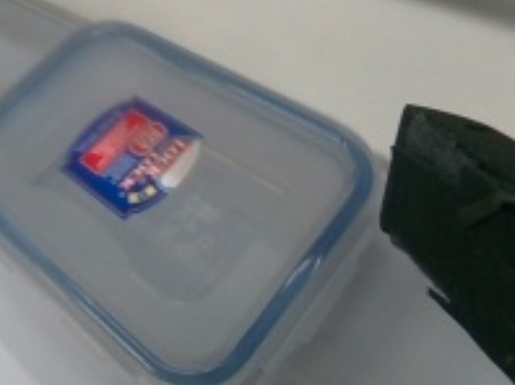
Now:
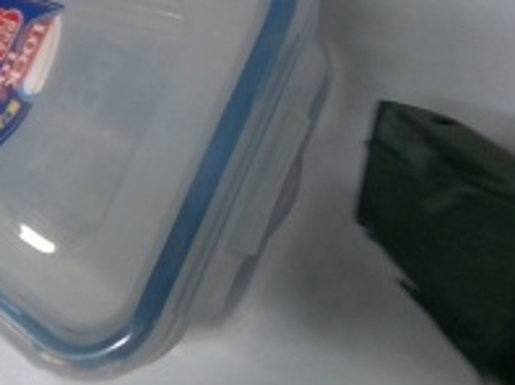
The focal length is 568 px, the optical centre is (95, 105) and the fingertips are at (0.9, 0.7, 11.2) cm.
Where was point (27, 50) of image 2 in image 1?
[167, 155]
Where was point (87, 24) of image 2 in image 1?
[216, 156]
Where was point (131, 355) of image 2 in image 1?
[215, 384]
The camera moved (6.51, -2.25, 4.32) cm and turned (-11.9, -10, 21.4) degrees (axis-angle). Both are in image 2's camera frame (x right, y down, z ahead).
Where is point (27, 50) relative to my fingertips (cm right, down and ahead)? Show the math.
In image 1: (167, 155)
Lens distortion: small
Without the rotation = (167, 155) rotated by (11.9, 10, -21.4) degrees = (262, -12)
Disparity in x = 262 - 27 = 235 px
Pixels from centre = 262 - 95 = 167 px
Depth = (focal length * move right - pixels from centre * move ahead) / disparity = (568 * 6.51 - 167 * 4.32) / 235 = (3697.68 - 721.44) / 235 = 2976.24 / 235 = 12.7 cm
Right of the camera = (x - centre x) * depth / focal length = (27 - 95) * 12.7 / 568 = -1.5 cm
Down from the camera = (y - centre y) * depth / focal length = (50 - 105) * 12.7 / 568 = -1.2 cm
Offset = (right, down, depth) - fingertips = (-1.5, -1.2, 12.7) - (0.9, 0.7, 11.2) = (-2.4, -1.9, 1.5) cm
If I closed now, would that point be between the fingertips? no
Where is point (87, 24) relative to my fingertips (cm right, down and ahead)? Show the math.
In image 1: (216, 156)
Lens distortion: small
Without the rotation = (216, 156) rotated by (11.9, 10, -21.4) degrees = (313, -31)
Disparity in x = 313 - 87 = 226 px
Pixels from centre = 313 - 95 = 218 px
Depth = (focal length * move right - pixels from centre * move ahead) / disparity = (568 * 6.51 - 218 * 4.32) / 226 = (3697.68 - 941.76) / 226 = 2755.92 / 226 = 12.2 cm
Right of the camera = (x - centre x) * depth / focal length = (87 - 95) * 12.2 / 568 = -0.2 cm
Down from the camera = (y - centre y) * depth / focal length = (24 - 105) * 12.2 / 568 = -1.7 cm
Offset = (right, down, depth) - fingertips = (-0.2, -1.7, 12.2) - (0.9, 0.7, 11.2) = (-1.1, -2.4, 1.0) cm
If I closed now, would that point be between the fingertips? no
